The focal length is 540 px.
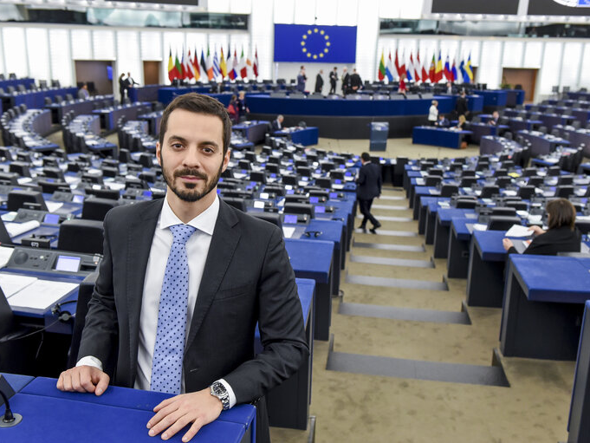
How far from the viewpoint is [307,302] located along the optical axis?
2798 mm

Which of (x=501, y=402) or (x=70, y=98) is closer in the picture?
(x=501, y=402)

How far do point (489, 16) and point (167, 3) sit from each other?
11.5 meters

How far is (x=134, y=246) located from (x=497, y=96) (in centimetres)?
2551

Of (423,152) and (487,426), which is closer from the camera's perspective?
(487,426)

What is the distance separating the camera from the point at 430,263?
8033 millimetres

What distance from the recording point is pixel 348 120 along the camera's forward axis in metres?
20.4

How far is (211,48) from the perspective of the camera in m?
27.9

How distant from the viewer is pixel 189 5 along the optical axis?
61.0ft

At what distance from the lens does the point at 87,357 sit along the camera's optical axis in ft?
5.32

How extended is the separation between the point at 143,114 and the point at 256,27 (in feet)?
37.0

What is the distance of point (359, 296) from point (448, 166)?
8079mm

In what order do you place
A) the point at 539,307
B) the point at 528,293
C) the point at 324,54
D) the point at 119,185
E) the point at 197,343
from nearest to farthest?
the point at 197,343, the point at 528,293, the point at 539,307, the point at 119,185, the point at 324,54

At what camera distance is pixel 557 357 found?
415 cm

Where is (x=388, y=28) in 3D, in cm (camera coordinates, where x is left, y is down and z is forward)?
(-491, -1013, 2843)

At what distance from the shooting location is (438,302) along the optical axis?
20.1 feet

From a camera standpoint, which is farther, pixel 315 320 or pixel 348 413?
pixel 315 320

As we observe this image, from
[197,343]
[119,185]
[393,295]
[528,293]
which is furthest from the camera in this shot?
[119,185]

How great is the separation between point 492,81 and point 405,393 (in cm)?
2980

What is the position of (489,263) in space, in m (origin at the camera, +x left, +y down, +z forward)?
(-1.96, 0.43, 5.44)

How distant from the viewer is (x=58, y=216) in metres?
5.06

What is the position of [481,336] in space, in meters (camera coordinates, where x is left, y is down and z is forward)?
(-1.72, 1.06, 5.00)

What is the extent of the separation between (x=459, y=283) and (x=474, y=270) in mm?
1299
